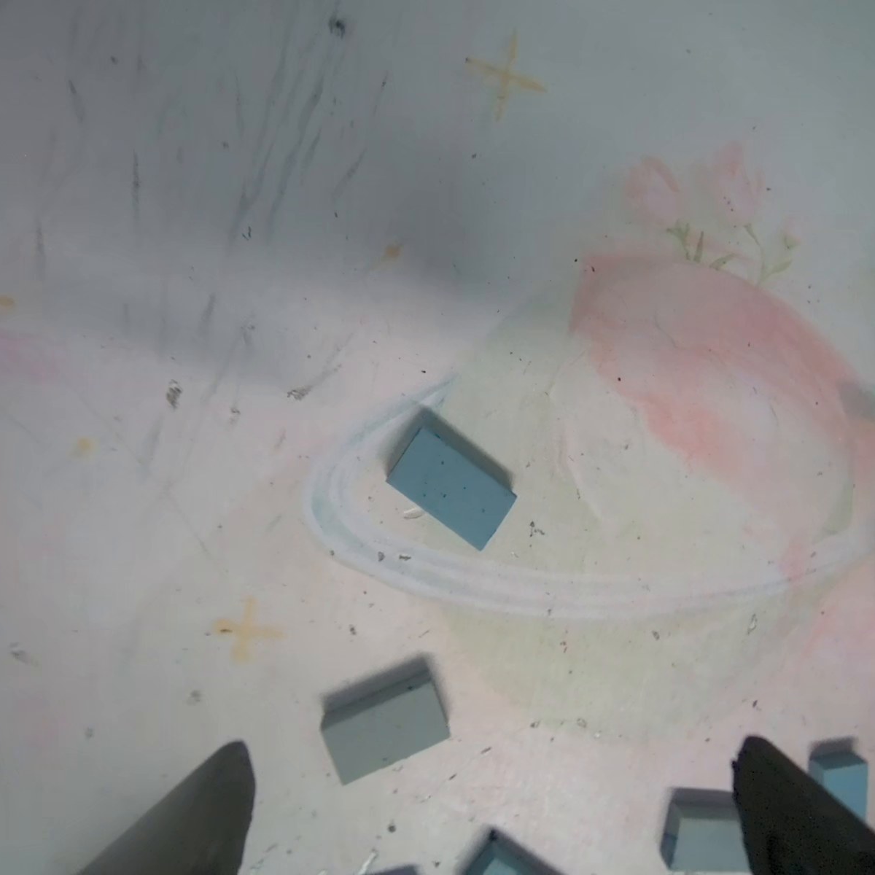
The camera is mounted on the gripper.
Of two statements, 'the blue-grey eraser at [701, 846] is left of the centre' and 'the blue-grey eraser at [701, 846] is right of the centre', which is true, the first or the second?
the second

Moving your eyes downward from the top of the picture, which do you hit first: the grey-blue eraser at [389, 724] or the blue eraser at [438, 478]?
the blue eraser

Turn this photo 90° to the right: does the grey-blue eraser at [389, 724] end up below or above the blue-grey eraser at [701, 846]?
above

